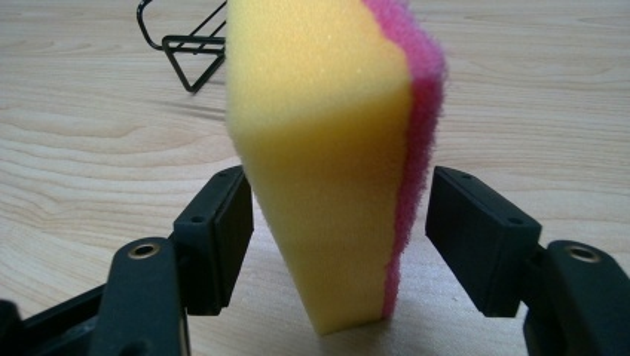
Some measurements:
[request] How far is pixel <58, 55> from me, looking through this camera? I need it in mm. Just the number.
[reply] 308
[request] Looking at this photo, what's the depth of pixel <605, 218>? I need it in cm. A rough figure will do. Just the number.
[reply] 14
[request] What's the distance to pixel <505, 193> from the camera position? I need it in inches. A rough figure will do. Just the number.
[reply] 6
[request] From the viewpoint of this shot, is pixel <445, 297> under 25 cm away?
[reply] Yep
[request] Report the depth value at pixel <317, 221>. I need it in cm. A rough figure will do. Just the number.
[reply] 6
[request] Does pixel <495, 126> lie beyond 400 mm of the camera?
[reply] Nope
